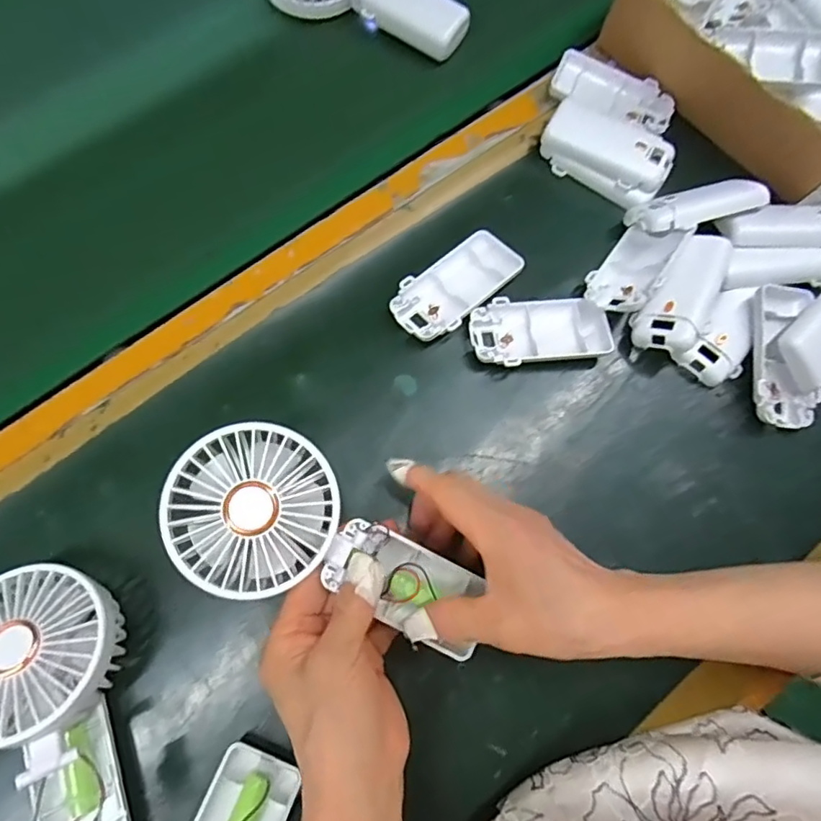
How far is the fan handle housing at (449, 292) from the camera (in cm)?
38.8
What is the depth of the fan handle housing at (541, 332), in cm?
38.6
